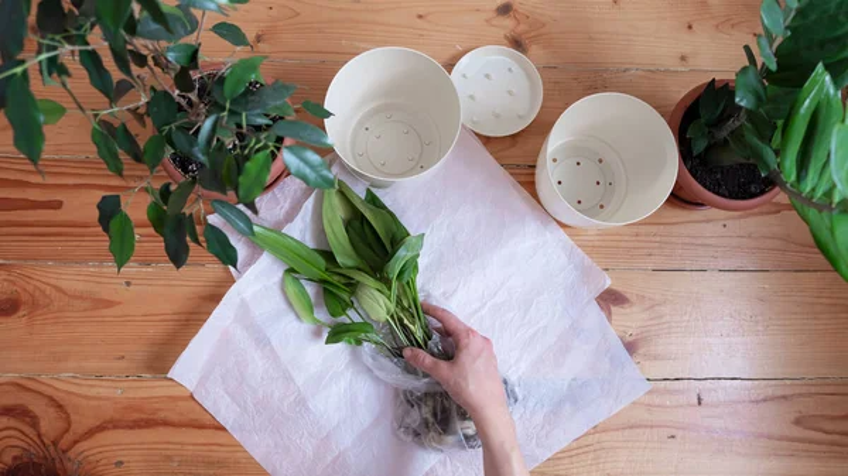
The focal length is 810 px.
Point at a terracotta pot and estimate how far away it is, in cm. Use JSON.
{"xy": [231, 195], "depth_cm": 91.0}
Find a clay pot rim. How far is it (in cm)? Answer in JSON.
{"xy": [690, 178], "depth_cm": 95.5}
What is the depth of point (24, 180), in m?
1.01
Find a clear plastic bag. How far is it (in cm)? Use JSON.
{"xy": [427, 401], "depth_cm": 98.4}
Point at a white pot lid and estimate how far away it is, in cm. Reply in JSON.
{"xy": [498, 91], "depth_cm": 104.5}
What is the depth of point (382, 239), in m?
0.97
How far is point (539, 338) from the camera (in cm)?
101.9
